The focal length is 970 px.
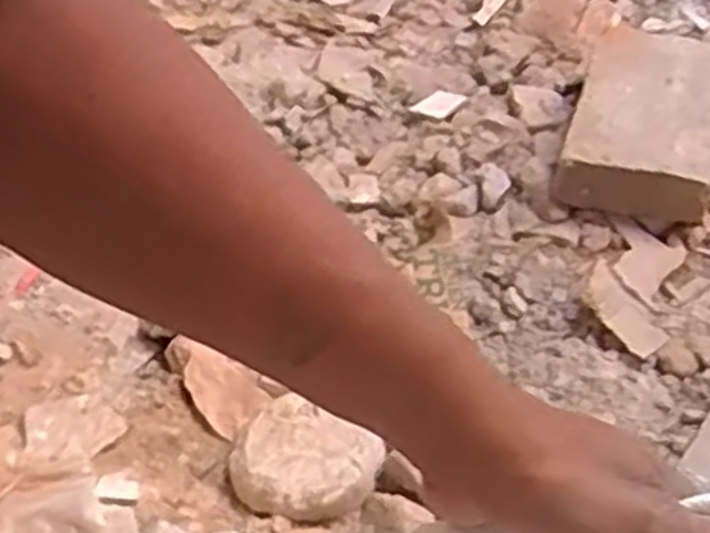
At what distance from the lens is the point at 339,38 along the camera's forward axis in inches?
60.97

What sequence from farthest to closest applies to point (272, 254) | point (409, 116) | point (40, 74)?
1. point (409, 116)
2. point (272, 254)
3. point (40, 74)

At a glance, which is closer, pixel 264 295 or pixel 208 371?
pixel 264 295

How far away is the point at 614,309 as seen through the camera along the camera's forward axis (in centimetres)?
110.8

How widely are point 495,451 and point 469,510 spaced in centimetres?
3.3

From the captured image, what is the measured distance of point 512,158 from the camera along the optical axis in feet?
4.208

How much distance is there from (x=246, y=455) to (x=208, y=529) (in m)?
0.084

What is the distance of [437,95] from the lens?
4.632ft

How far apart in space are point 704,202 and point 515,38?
0.470 m

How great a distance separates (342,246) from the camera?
35.0 cm

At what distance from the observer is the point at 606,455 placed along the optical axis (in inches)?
14.32

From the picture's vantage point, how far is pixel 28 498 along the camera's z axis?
1.030m

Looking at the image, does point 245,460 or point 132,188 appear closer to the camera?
point 132,188

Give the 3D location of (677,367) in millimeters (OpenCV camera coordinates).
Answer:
(352, 110, 1046)

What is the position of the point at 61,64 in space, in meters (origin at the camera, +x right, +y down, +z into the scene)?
(-0.090, -0.062, 0.298)

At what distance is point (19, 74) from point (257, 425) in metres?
0.797

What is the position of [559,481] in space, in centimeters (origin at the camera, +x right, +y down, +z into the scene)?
(7.6, 8.0, 35.6)

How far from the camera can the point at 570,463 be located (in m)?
0.359

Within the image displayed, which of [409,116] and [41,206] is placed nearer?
[41,206]

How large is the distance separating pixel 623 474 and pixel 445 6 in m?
1.288

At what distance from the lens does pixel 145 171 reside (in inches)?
12.40

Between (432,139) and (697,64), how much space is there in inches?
14.31

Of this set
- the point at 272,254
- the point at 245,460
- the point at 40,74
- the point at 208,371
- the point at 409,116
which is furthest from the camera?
the point at 409,116
